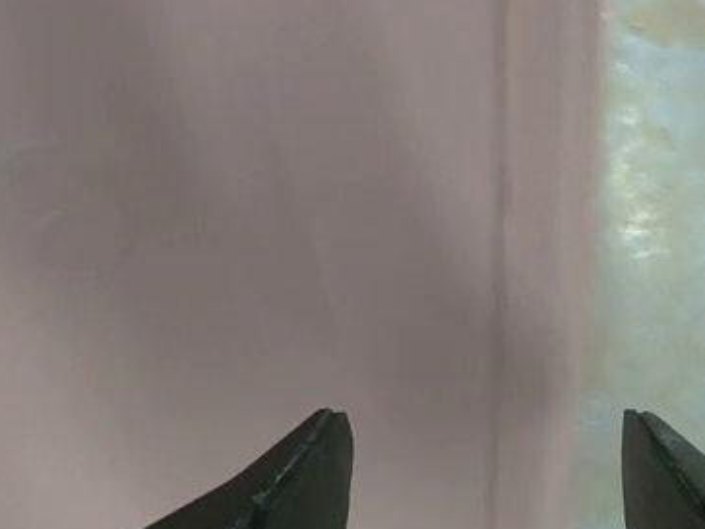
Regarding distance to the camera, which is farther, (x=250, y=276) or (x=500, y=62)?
(x=250, y=276)

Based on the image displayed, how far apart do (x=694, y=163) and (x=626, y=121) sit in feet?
0.07

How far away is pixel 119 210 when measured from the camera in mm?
256

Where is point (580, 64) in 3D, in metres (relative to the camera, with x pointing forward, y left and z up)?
(0.216, -0.060, 0.052)

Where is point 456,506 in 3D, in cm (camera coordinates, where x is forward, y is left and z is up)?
(26.7, -3.4, -7.9)

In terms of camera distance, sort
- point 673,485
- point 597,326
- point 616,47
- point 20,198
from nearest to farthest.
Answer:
point 673,485 → point 616,47 → point 597,326 → point 20,198

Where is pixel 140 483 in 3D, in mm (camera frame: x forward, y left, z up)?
(281, 68, -72)

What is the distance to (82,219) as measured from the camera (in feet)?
0.85

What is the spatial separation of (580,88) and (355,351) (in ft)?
0.33

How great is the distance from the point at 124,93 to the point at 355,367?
10.0cm

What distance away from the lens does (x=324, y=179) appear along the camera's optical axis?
0.24 metres

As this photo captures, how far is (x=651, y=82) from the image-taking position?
21.3 cm

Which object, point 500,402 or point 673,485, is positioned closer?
point 673,485

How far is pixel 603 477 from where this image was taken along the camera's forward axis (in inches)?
10.03

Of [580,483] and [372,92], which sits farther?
[580,483]

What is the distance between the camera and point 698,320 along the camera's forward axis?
0.23 meters

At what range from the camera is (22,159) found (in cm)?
25.7

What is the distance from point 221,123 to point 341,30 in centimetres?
4.2

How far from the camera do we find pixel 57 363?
274 mm

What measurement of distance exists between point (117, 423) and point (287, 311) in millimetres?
69

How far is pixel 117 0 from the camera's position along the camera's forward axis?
0.24 metres

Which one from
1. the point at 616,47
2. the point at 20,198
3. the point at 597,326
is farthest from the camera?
the point at 20,198

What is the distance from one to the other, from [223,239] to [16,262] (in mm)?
64
